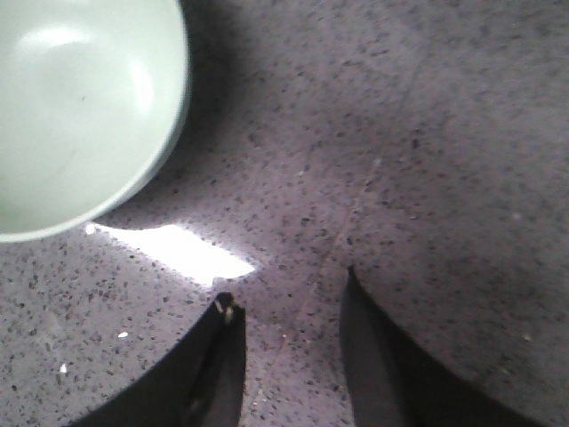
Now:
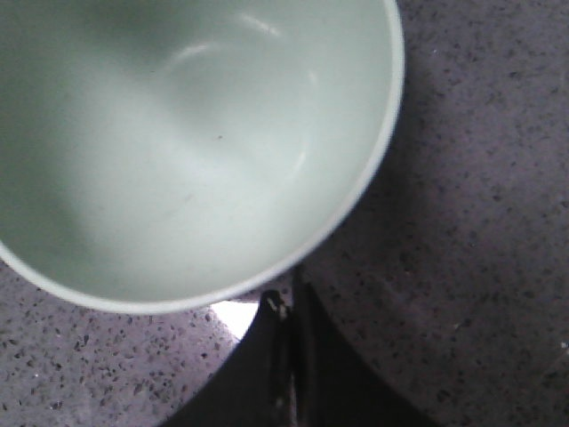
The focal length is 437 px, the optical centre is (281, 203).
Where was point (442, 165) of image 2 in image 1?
[260, 60]
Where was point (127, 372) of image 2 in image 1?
[78, 289]
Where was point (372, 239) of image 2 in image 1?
[226, 132]
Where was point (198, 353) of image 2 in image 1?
[127, 257]
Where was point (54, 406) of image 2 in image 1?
[31, 333]
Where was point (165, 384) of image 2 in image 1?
[110, 287]
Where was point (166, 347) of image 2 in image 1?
[101, 261]
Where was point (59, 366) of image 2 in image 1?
[22, 304]
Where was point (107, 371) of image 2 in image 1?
[61, 294]
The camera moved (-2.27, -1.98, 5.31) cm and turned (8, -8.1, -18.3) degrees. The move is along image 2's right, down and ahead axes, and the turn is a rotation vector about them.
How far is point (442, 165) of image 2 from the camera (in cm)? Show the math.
In image 1: (260, 60)
Lens distortion: small
With the camera's turn undone = (260, 60) rotated by (-8, 8.1, 18.3) degrees = (356, 133)
Disparity in x = 356 - 442 = -86 px
Pixels from centre = 356 - 281 = 75 px
Depth = (focal length * move right - pixels from centre * move ahead) / disparity = (437 * (-2.27) - 75 * 5.31) / (-86) = (-991.99 - 398.25) / (-86) = -1390.24 / (-86) = 16.2 cm
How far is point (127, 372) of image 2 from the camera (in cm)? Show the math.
In image 1: (78, 289)
Lens distortion: small
With the camera's turn undone = (78, 289) rotated by (-8, 8.1, 18.3) degrees = (119, 289)
Disparity in y = 289 - 372 = -83 px
Pixels from centre = 289 - 203 = 86 px
Depth = (focal length * move down - pixels from centre * move ahead) / disparity = (437 * (-1.98) - 86 * 5.31) / (-83) = (-865.26 - 456.66) / (-83) = -1321.92 / (-83) = 15.9 cm
